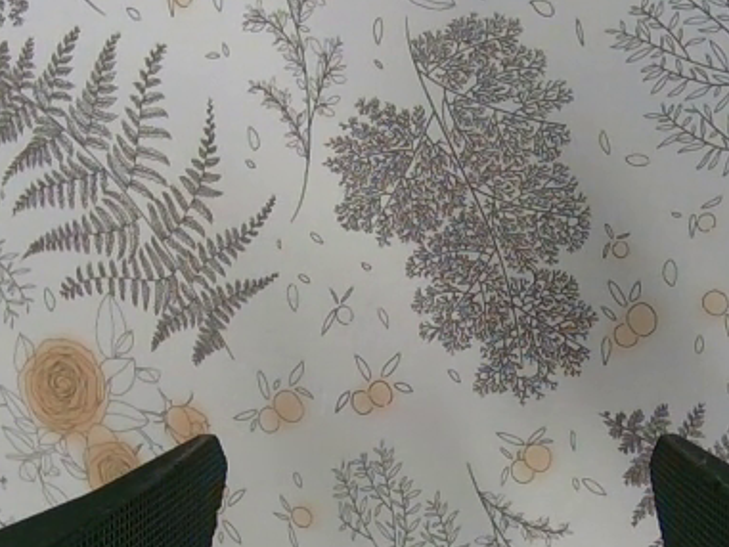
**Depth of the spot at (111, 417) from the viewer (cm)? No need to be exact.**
31 cm

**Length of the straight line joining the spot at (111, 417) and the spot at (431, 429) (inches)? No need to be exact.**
5 in

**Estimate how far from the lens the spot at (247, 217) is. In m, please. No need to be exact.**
0.29 m

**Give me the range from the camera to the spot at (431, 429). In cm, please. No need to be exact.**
27 cm

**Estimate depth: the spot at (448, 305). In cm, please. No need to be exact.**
26 cm

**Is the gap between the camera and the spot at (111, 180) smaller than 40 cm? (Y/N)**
Y

